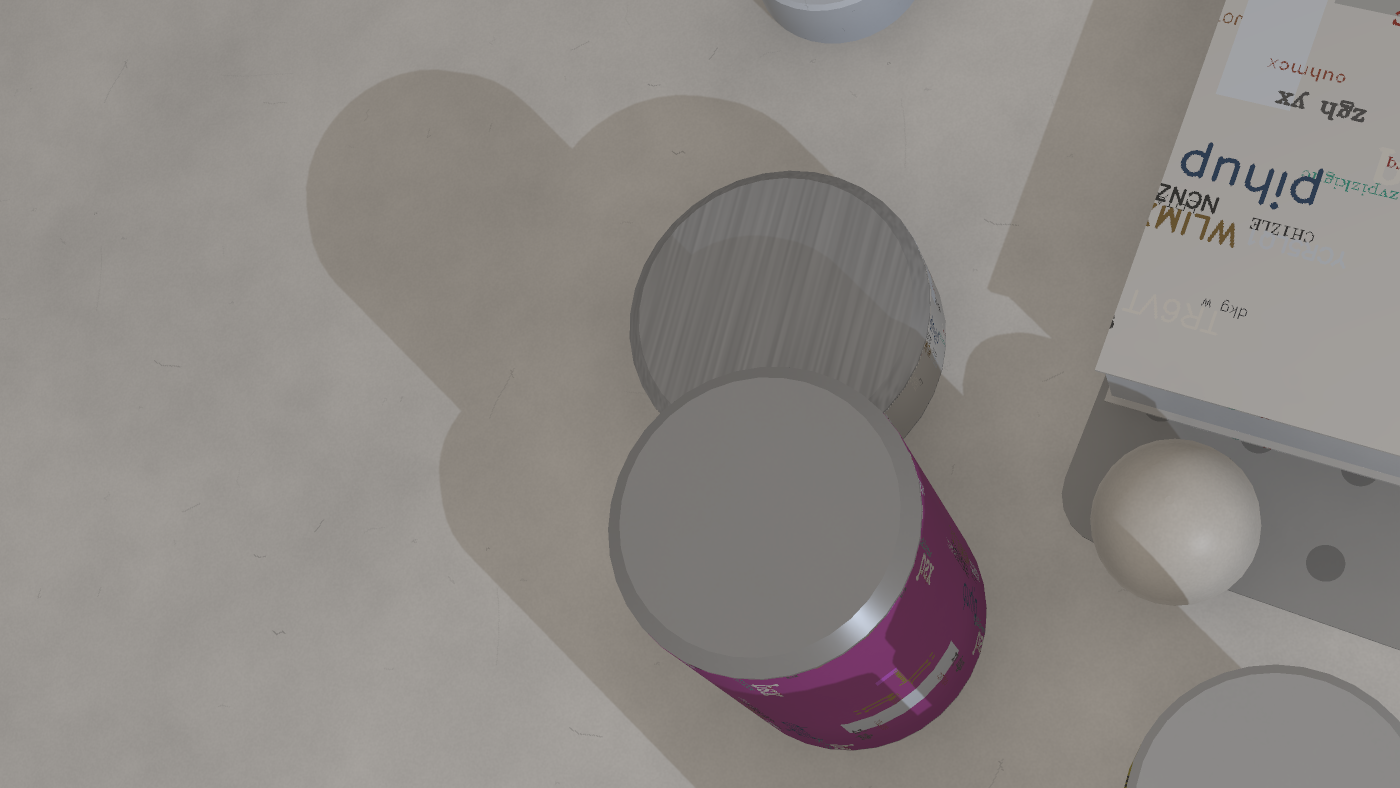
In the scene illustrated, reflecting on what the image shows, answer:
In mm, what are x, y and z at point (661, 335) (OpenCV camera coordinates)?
(-11, -16, 589)

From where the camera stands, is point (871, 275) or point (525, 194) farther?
point (525, 194)

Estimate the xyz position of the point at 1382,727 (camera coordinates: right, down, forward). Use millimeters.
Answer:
(128, 63, 401)

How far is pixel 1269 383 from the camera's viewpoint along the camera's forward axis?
1.793 feet

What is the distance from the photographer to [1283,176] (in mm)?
563

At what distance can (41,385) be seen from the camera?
0.681 m

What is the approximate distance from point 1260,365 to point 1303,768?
0.553ft

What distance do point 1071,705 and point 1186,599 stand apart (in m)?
0.046

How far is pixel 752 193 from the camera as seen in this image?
59.5 centimetres

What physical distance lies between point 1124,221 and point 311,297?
0.250 meters

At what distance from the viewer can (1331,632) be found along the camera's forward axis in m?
0.551

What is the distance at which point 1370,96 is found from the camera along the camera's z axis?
1.848 feet

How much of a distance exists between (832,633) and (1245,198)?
18.0 cm

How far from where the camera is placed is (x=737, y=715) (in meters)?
0.586

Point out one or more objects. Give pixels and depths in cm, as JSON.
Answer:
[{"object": "ball", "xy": [1175, 522], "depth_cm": 52.7}]

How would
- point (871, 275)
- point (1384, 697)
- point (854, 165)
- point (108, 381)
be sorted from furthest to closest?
point (108, 381) > point (854, 165) > point (871, 275) > point (1384, 697)

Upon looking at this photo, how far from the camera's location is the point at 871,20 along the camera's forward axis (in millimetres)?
632

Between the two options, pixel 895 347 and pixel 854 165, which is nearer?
pixel 895 347
